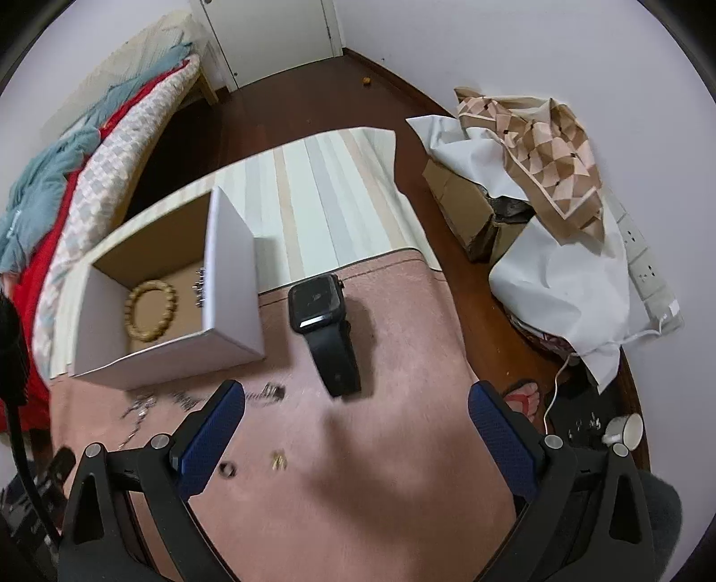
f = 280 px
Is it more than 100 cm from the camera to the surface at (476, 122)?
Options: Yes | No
No

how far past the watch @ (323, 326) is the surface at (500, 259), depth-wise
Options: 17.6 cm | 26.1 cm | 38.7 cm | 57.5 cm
38.7 cm

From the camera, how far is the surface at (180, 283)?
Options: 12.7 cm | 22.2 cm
22.2 cm

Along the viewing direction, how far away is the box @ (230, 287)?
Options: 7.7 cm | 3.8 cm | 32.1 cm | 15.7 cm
15.7 cm

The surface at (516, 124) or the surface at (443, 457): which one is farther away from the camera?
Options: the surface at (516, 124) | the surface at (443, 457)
the surface at (516, 124)

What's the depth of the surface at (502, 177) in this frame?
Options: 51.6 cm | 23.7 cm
51.6 cm

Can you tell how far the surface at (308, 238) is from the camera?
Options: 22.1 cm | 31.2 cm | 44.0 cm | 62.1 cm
22.1 cm

